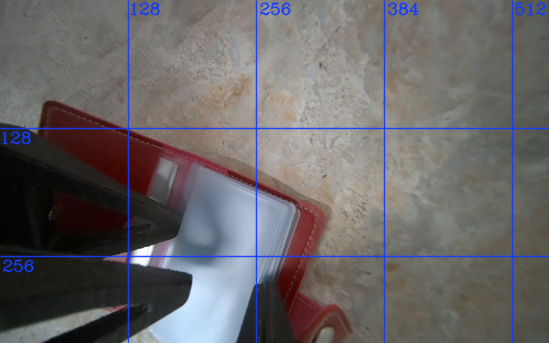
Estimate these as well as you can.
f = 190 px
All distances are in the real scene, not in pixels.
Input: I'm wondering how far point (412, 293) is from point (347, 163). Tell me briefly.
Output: Roughly 0.061 m in a straight line.
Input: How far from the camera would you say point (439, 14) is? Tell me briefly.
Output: Approximately 0.085 m.
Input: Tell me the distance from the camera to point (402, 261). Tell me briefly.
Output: Around 0.086 m.
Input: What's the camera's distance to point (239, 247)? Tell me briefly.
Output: 0.109 m from the camera.
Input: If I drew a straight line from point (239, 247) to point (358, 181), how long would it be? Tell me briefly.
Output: Around 0.070 m.
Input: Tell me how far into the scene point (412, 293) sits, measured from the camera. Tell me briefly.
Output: 0.085 m, roughly.
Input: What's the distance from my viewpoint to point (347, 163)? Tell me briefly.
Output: Estimated at 0.095 m.
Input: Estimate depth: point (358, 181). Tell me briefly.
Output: Roughly 0.093 m.
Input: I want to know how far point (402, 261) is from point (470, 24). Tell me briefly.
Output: Somewhere around 0.099 m.
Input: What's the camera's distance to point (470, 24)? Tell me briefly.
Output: Depth: 0.082 m.
